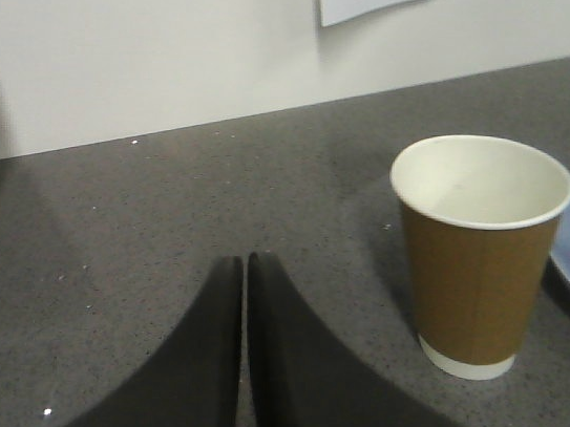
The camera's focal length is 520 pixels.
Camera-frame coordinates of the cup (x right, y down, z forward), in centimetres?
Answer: (14.6, 2.4, 31.2)
